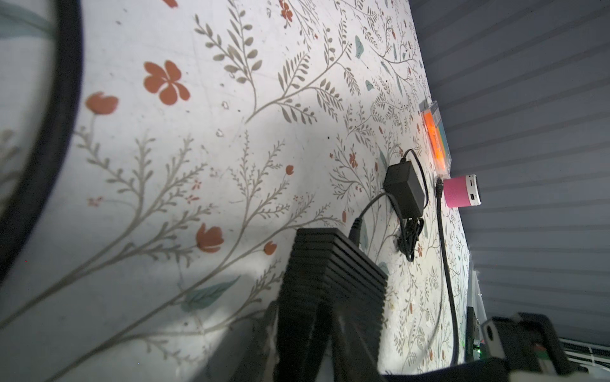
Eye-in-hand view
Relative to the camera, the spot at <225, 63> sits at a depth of 4 inches.
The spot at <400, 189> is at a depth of 9 inches.
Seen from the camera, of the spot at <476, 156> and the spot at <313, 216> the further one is the spot at <476, 156>.
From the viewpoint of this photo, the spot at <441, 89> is 21 inches away.
